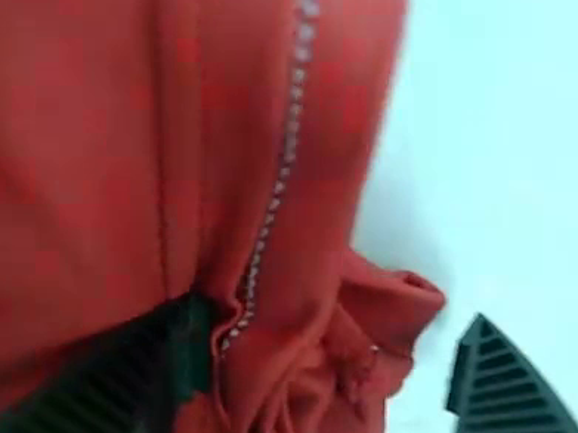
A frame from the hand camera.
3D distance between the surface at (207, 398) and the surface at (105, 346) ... 26mm
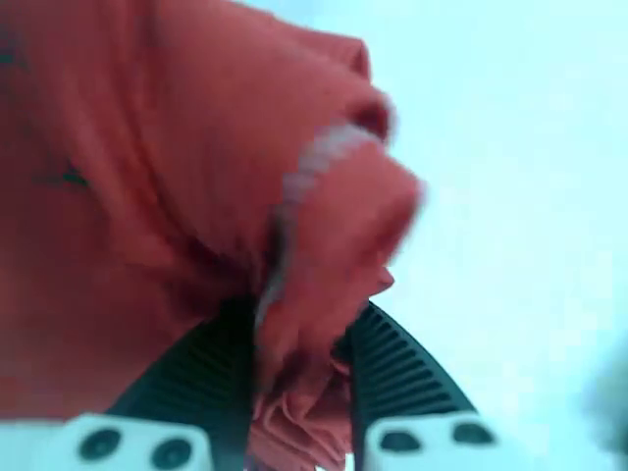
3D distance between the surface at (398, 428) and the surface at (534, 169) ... 106mm
